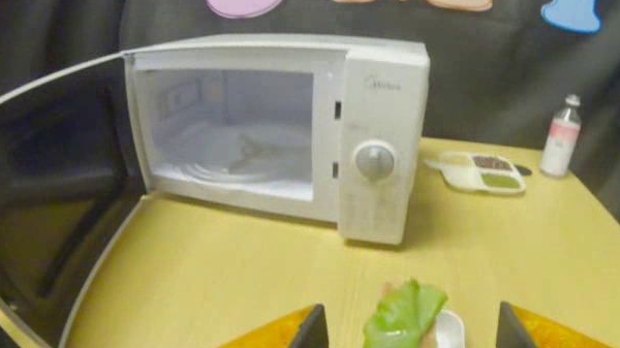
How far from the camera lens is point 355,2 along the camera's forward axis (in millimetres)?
648

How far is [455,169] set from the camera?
592 millimetres

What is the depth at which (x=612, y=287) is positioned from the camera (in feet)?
0.913

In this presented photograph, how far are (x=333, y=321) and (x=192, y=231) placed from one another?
0.821 feet

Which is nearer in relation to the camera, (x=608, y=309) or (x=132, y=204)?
(x=608, y=309)

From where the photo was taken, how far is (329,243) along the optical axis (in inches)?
16.98

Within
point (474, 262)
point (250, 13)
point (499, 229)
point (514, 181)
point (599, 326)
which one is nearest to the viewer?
point (599, 326)

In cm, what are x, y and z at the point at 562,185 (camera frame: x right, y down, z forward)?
(51.6, 2.8, 54.2)

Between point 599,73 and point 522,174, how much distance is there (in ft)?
1.223

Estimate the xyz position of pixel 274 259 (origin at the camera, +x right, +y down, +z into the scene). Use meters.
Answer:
(-0.049, 0.119, 0.404)

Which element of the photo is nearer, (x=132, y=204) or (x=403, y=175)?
(x=403, y=175)

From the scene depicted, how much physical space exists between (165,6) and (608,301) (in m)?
1.159

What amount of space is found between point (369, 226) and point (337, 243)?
0.181 ft

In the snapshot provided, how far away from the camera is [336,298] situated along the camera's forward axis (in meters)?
0.342

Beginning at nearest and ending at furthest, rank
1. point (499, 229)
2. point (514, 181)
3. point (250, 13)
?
point (499, 229) → point (514, 181) → point (250, 13)

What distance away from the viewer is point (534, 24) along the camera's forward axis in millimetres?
545

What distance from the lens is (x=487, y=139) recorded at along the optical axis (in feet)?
2.368

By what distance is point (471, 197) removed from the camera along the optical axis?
0.517 meters

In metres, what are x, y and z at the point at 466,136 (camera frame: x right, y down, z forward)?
(0.375, -0.105, 0.734)

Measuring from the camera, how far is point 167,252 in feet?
1.360

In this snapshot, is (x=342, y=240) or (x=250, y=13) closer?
(x=342, y=240)

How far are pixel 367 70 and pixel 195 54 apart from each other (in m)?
0.220

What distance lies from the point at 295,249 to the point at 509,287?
0.276 meters
